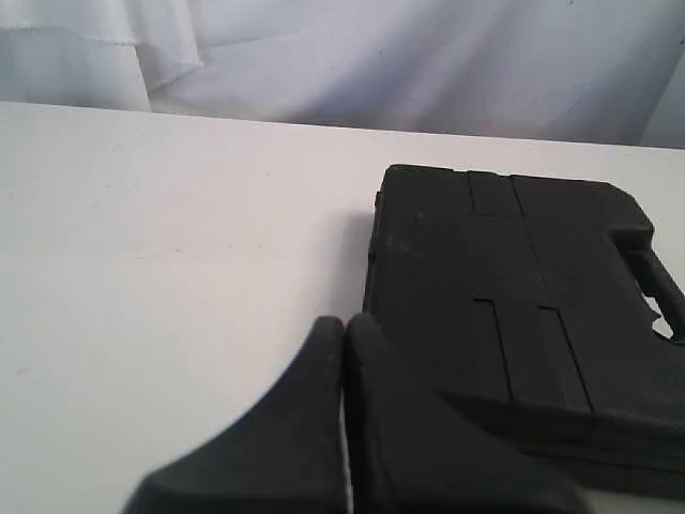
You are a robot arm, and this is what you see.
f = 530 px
Operator: depth from camera for the point at (160, 49)
Robot: Approximately 81.5 cm.
Operator: depth from camera for the point at (642, 488)
Robot: Approximately 27.9 cm.
Operator: depth from camera for the point at (519, 189)
Robot: Approximately 43.4 cm.
Operator: depth from camera for the point at (587, 238)
Robot: Approximately 37.8 cm.
Operator: depth from camera for the point at (340, 313)
Robot: Approximately 39.4 cm.
